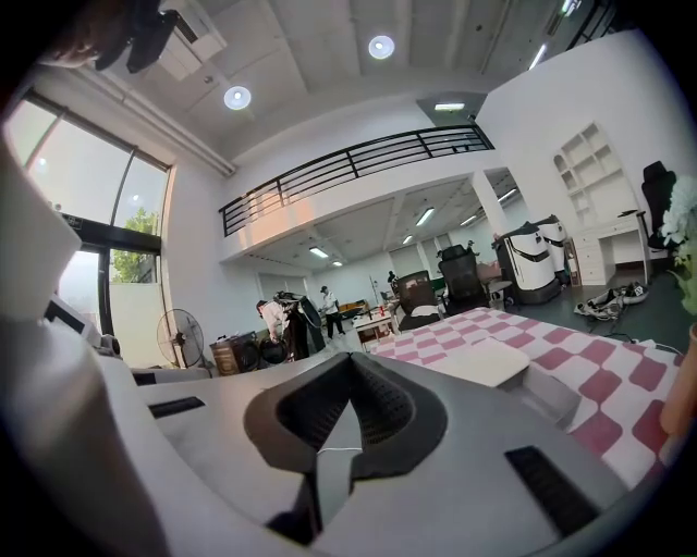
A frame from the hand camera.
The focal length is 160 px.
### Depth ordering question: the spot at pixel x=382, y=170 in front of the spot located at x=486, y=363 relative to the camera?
no

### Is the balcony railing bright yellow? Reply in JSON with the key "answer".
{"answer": "no"}

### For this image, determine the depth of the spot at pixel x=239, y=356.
roughly 1.99 metres

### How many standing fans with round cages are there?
Just one

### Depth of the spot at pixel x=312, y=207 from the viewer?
roughly 2.73 metres

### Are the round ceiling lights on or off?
The round ceiling lights are on.

